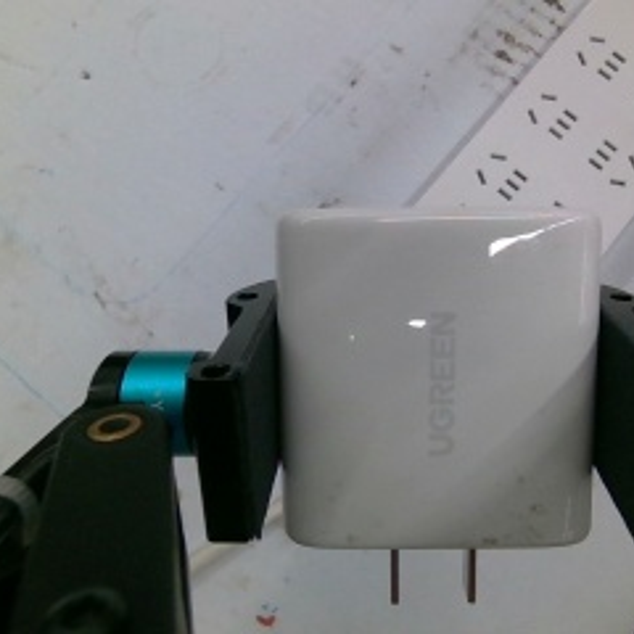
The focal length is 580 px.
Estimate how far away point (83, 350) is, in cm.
29.5
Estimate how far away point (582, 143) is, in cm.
28.5
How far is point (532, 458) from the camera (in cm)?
8.9
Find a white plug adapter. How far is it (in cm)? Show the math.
Position in the image: (437, 299)
Edge pixels: (283, 379), (593, 379)
Size in pixels = 593 - 283 = 310 px
Physical size: about 4.8 cm
Depth = focal length * physical size / size in pixels = 580 * 4.8 / 310 = 9.0 cm
